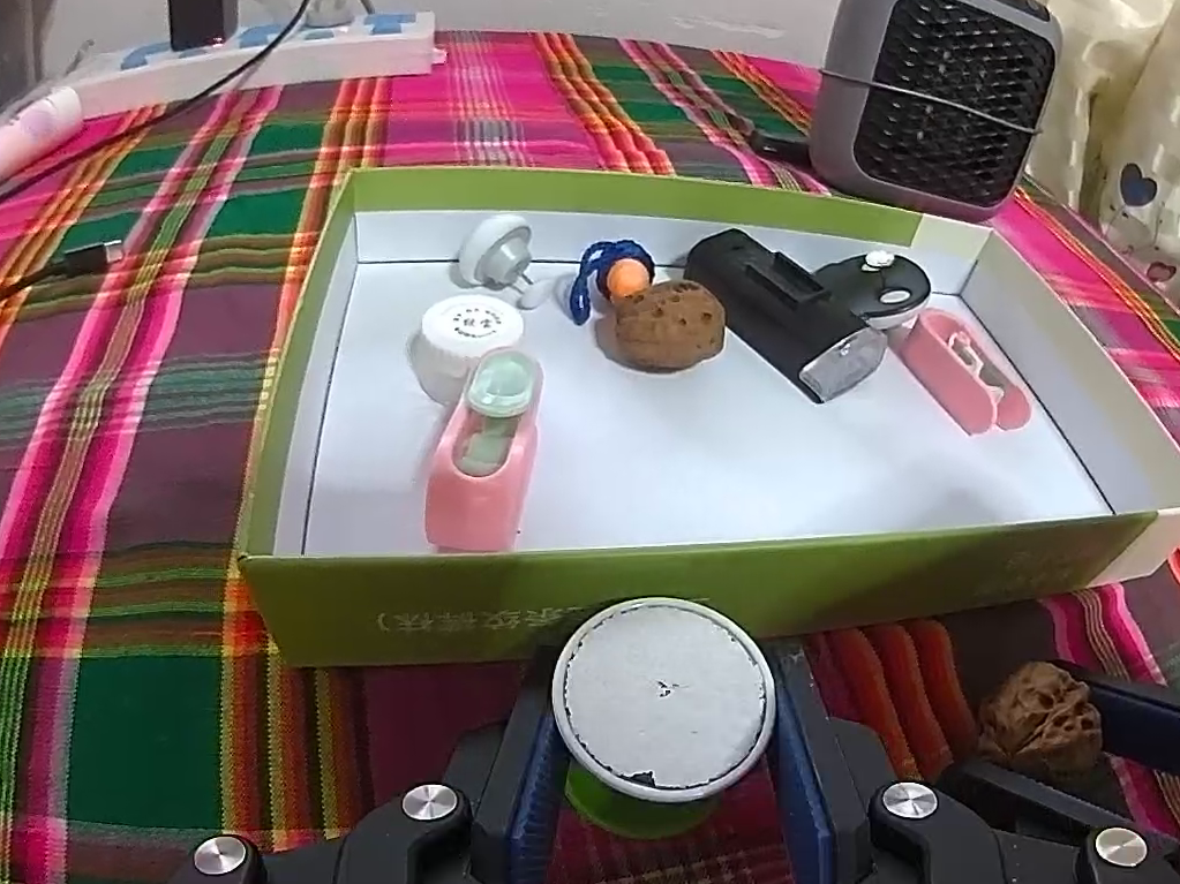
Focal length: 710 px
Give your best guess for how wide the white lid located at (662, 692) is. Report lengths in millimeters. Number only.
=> 34
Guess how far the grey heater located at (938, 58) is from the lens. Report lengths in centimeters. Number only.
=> 26.1
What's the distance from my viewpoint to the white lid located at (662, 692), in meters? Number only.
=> 0.104
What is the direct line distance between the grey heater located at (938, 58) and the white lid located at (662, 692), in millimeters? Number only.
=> 300
